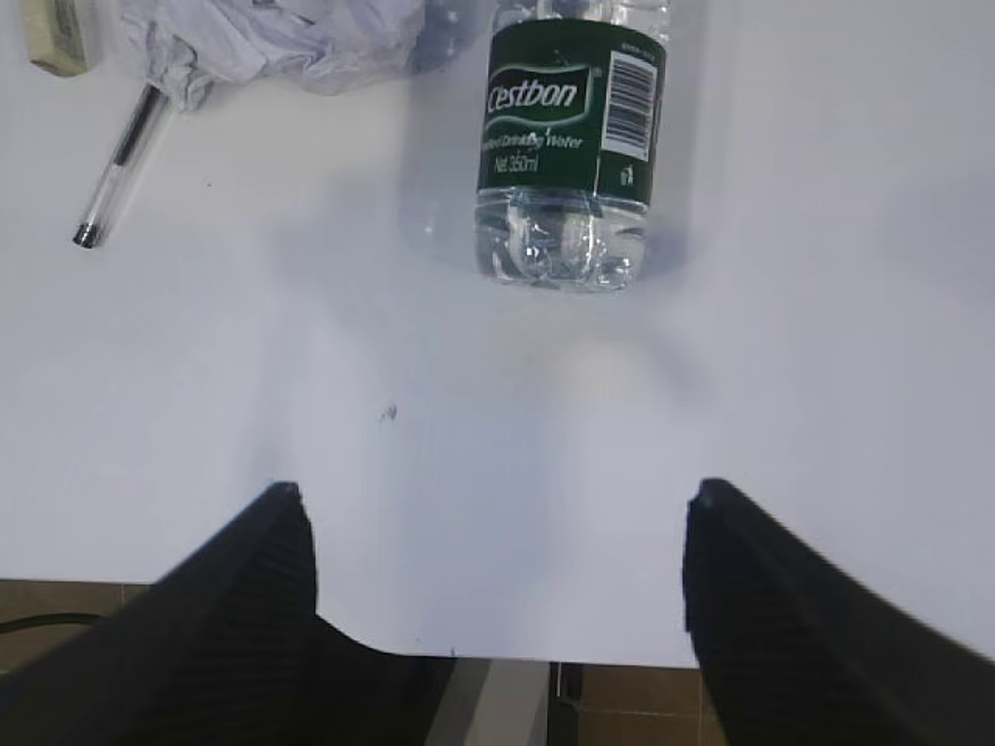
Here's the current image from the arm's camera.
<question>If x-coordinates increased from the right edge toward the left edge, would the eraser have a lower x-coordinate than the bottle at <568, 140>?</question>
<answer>no</answer>
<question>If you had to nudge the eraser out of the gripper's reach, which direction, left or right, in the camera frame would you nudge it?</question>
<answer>left</answer>
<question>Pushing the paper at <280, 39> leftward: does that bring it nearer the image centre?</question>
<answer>no</answer>
